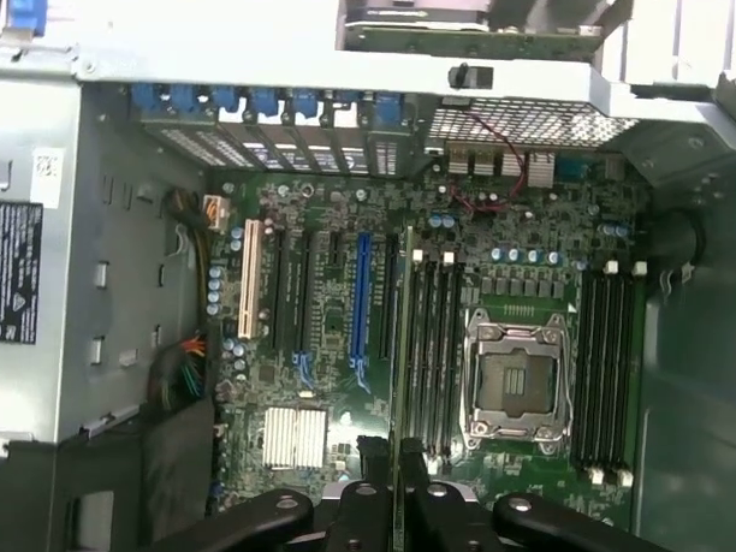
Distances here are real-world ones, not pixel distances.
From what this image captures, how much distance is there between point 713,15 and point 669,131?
21.0cm

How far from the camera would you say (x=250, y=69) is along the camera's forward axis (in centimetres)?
20.4

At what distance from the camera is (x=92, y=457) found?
0.22m

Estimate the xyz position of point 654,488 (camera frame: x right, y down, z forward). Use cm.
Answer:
(19.5, 14.5, 31.8)

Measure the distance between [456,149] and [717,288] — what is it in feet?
0.59

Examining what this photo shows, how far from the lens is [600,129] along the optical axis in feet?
0.90

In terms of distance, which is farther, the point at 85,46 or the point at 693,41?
the point at 693,41

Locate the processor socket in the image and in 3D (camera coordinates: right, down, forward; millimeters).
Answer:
(514, 381), at (106, 77, 342)

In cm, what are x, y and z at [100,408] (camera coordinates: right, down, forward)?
(-13.8, 6.8, 24.2)

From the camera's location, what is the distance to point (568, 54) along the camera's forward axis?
0.979 ft

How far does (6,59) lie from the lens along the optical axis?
20.9 centimetres

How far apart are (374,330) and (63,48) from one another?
0.802 ft

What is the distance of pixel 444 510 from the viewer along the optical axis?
0.09 meters

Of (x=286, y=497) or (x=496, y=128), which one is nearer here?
(x=286, y=497)

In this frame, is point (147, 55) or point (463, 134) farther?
point (463, 134)

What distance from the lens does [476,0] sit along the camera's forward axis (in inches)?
14.17

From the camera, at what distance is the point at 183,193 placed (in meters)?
0.30

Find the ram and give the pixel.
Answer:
[402, 332]

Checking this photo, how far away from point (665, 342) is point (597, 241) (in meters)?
0.08
